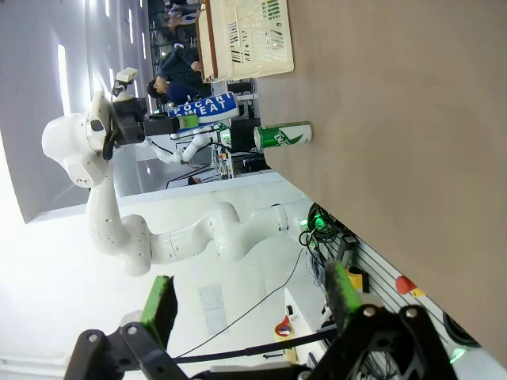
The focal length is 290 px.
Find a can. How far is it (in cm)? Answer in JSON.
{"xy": [291, 134], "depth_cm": 64.2}
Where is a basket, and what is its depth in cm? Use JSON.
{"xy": [243, 35], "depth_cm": 61.6}
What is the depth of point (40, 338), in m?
1.971
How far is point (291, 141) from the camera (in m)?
0.649
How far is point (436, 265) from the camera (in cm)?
32.9
